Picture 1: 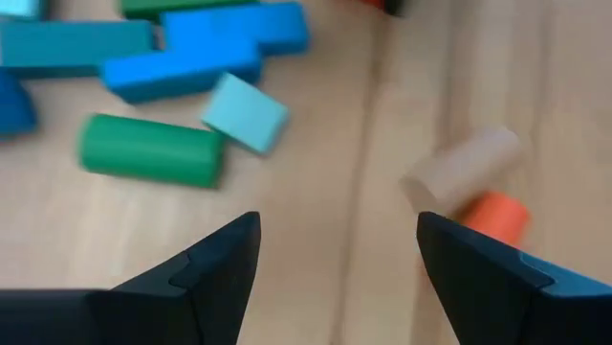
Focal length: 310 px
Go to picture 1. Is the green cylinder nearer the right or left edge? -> left
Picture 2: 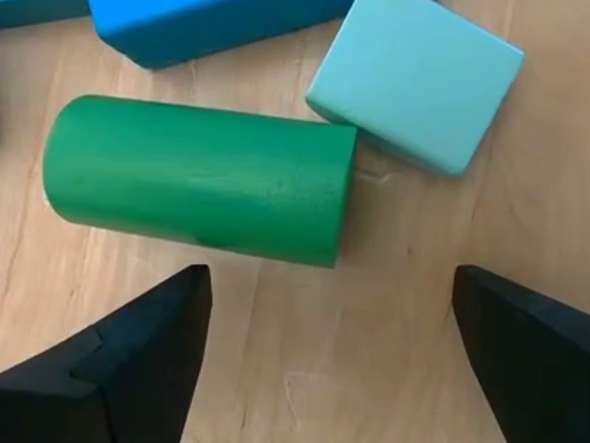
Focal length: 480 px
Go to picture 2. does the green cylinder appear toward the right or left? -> left
